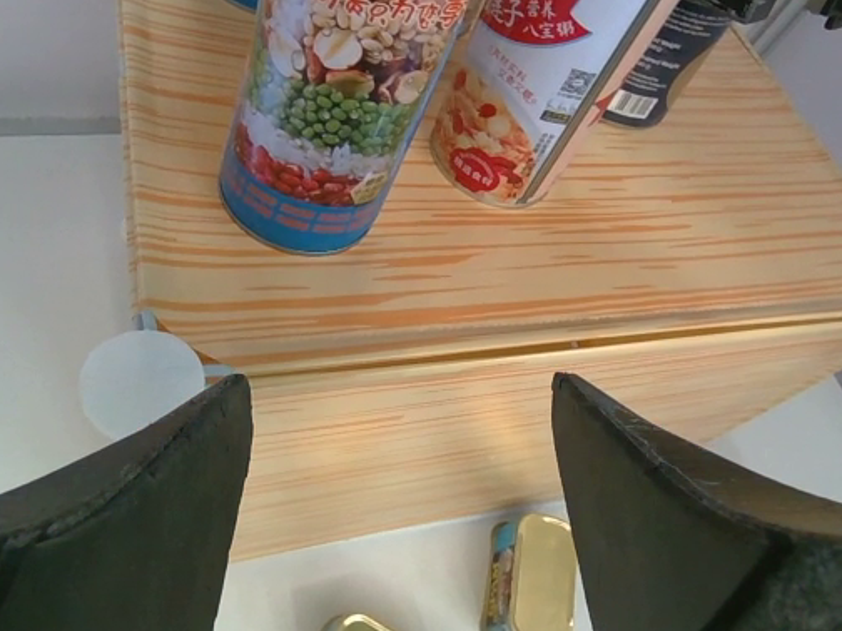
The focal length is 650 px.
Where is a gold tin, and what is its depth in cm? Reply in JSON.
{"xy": [528, 615], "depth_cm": 46.7}
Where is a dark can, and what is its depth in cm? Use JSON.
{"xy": [695, 25], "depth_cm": 30.5}
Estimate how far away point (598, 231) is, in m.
0.310
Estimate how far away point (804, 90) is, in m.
0.805
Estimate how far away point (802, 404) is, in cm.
71.9
